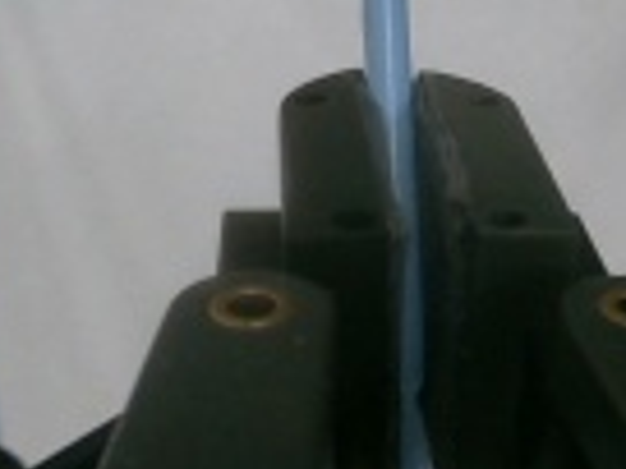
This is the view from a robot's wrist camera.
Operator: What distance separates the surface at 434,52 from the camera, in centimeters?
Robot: 23.2 centimeters.
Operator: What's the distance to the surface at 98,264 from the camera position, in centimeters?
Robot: 20.5 centimeters.
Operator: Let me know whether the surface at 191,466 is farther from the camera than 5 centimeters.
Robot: Yes.
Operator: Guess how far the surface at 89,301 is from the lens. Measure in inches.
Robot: 7.9 inches.
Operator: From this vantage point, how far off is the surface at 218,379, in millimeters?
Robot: 72 millimeters.
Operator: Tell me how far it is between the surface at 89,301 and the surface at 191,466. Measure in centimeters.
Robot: 14.3 centimeters.
